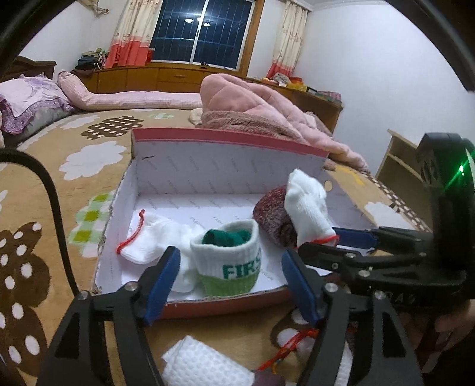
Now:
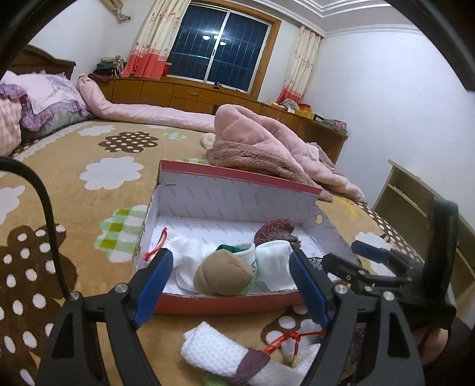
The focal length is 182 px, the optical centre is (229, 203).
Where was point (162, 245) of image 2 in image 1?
[139, 232]
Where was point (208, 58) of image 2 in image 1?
[192, 39]
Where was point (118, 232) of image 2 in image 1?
[93, 221]
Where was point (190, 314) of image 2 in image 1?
[178, 317]
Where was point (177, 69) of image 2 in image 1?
[161, 54]
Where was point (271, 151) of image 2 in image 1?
[265, 117]
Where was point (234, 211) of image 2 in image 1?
[227, 183]
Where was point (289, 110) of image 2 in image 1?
[280, 84]
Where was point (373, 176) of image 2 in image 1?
[372, 146]
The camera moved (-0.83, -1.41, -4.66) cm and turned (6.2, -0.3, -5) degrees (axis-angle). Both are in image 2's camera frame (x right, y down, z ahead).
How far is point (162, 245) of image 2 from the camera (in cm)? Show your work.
Match in image 1: (139, 232)
Lens distortion: too large to triangulate
Depth by eye ≈ 19.0 cm
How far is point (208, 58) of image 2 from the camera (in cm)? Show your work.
Match in image 1: (192, 39)
Lens distortion: too large to triangulate
Depth by eye ≈ 205.1 cm
